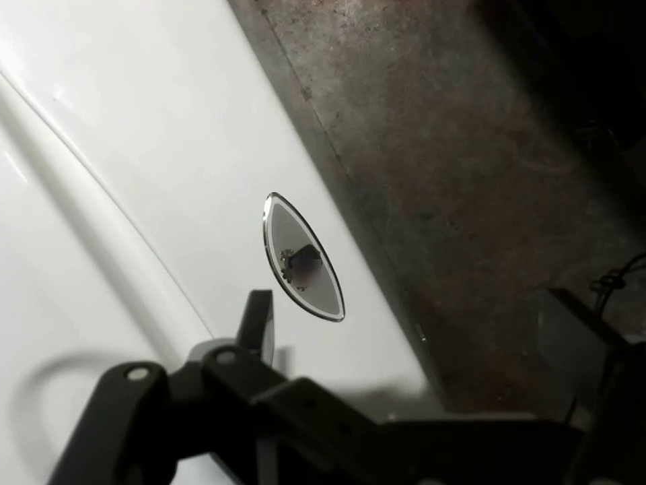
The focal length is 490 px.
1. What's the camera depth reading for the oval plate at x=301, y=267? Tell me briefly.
I'd say 318 mm.
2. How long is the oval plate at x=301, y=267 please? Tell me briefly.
It measures roughly 90 mm.
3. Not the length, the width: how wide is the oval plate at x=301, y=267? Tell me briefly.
37 mm, roughly.
